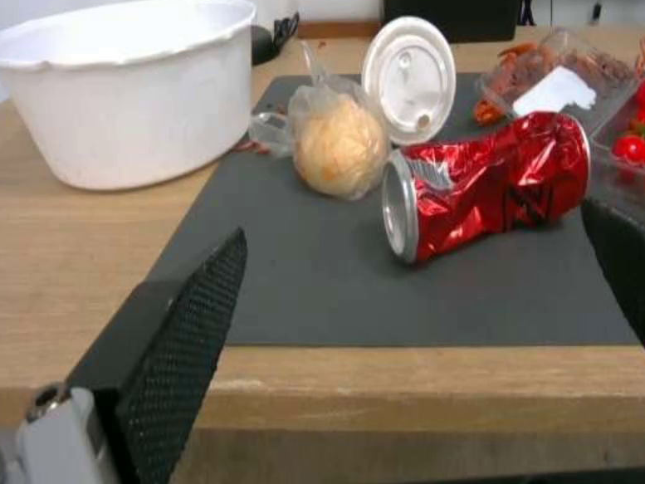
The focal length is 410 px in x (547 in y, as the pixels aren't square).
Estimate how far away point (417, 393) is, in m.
0.199
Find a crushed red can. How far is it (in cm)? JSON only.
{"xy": [451, 193], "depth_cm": 25.4}
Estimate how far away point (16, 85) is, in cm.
30.6
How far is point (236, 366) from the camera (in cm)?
21.3
